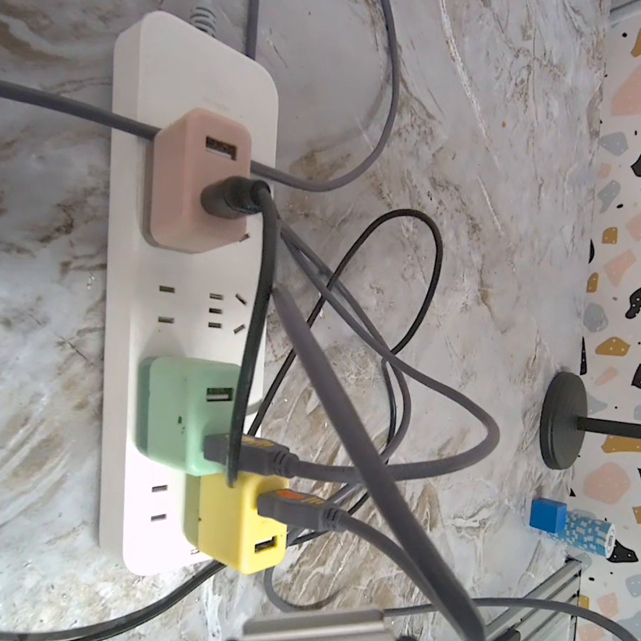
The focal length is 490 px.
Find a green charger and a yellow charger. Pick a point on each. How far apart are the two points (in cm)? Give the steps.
Green charger: pixel (183, 387), depth ≈ 18.3 cm
Yellow charger: pixel (241, 538), depth ≈ 20.1 cm
Offset across the image ≈ 6.1 cm
Depth offset = 20.1 - 18.3 = 1.8 cm
Straight-line distance = √(offset across the image² + depth offset²) = √(6.1² + 1.8²) = 6.4 cm
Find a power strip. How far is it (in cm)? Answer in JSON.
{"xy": [178, 300], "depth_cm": 22.1}
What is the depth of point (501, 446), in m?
0.524
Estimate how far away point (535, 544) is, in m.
0.611
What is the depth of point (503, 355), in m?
0.507
